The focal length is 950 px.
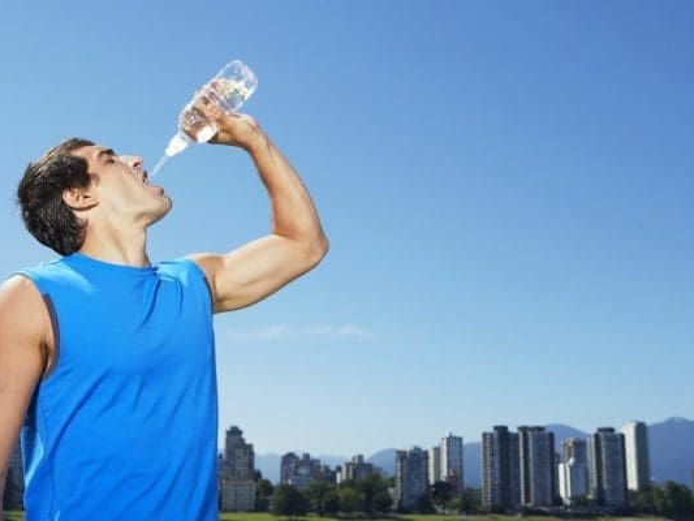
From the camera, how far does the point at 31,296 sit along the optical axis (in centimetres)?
225

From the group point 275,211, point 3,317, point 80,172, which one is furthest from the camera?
point 275,211

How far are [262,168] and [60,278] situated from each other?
39.8 inches

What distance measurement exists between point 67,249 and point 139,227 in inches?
8.2

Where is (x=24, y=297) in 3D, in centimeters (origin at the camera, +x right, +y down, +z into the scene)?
(-76, 9, 224)

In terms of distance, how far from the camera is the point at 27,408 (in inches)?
87.9

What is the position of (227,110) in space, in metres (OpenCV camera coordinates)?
(-0.42, -0.52, 3.30)

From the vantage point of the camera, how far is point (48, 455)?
221 cm

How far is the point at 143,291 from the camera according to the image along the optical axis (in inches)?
96.0

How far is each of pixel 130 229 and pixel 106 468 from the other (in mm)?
712

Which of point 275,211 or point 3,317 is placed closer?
point 3,317

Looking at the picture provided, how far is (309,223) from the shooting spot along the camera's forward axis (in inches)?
124

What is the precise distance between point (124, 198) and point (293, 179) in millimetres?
672

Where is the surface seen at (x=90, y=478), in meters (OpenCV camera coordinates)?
(-0.60, 0.51, 2.21)

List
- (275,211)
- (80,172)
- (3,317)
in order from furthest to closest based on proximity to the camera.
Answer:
1. (275,211)
2. (80,172)
3. (3,317)

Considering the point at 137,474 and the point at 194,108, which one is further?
the point at 194,108

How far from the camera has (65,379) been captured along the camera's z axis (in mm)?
2234

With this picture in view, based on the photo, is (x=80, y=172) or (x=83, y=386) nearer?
(x=83, y=386)

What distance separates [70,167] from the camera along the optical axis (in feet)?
8.74

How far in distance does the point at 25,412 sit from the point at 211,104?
144cm

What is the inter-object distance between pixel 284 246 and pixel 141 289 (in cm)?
75

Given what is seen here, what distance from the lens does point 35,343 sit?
2.21 meters

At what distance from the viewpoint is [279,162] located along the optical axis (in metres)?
3.20
